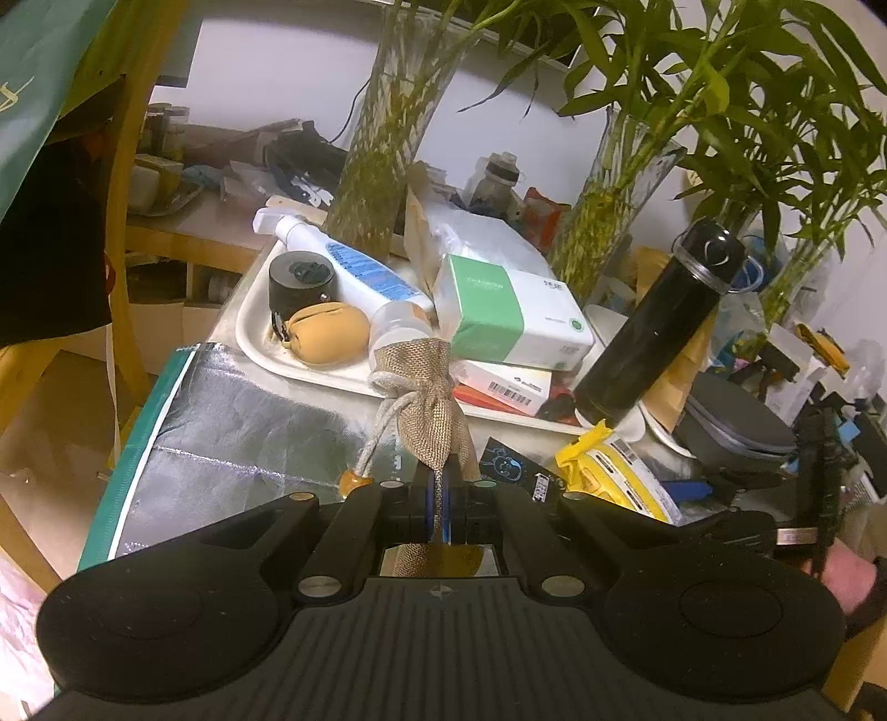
To have a horizontal scan of the image reach the black flask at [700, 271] only after the tan soft pouch, should it begin at the left or right edge?
left
If this image were displayed mirrored, would the black flask show up on the right or left half?
left
Which way does the white tray at [256, 341] travel if it's shoved inward, toward the photo's middle, right or left?
right
Turn this picture through a half turn: is the white tray at [256, 341] then on the right or left of it?
right
